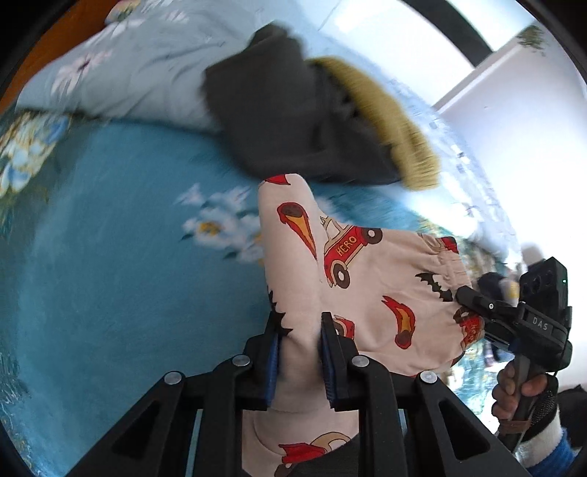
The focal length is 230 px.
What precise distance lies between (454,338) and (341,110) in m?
0.302

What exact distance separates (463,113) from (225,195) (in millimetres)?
2013

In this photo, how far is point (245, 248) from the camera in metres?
0.239

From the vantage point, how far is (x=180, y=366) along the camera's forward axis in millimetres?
169

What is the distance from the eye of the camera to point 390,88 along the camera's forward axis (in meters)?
0.659

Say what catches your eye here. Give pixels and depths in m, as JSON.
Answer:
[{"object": "teal blanket", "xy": [110, 275], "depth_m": 0.166}, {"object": "car-print pyjama trousers", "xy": [367, 278], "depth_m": 0.190}]

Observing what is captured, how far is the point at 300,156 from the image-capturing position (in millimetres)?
261

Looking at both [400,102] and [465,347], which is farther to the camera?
[400,102]

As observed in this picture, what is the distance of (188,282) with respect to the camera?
0.657 ft

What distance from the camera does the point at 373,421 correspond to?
0.160 ft

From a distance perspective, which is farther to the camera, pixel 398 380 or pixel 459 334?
pixel 459 334

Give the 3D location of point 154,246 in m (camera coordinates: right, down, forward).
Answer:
(-0.143, -0.011, 0.195)

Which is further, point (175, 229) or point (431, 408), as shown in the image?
point (175, 229)

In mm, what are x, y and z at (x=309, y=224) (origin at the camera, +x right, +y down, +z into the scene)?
(8, -20, 136)

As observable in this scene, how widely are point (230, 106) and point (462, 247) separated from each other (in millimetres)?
560

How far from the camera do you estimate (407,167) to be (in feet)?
0.942

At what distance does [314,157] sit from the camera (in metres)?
0.264

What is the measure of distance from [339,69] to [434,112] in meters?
1.085
